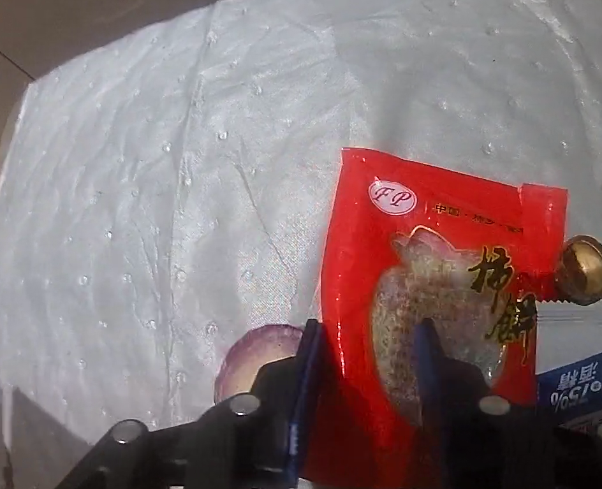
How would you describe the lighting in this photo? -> Bright, with some glare and shadows
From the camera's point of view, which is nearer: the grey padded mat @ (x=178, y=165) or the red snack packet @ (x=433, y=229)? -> The red snack packet
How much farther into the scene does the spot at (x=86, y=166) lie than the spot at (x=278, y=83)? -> Around 2.9 centimetres
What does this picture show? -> A dark two-fingered gripper is over a red packet with Chinese writing on a silvery-grey sheet, with a round purple-and-cream item, a shiny gold-brown object and a blue-and-white package nearby.
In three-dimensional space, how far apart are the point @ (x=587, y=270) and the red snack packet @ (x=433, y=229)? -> Around 5.8 centimetres
